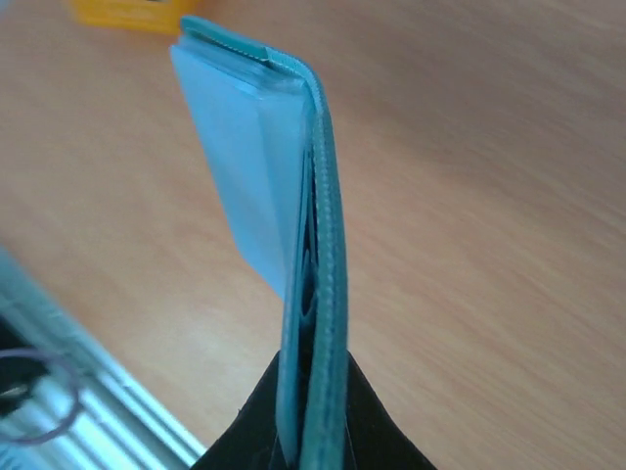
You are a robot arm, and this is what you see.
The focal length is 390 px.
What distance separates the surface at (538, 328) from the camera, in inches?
I'd say 12.8in.

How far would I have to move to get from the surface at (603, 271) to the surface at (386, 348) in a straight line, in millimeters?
I'd say 194mm.

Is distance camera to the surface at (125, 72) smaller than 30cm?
No

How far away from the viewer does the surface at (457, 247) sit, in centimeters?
About 34.3cm.

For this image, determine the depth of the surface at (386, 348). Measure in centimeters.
Looks like 34.4cm.

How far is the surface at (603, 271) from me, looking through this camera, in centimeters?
I'd say 32.2cm.

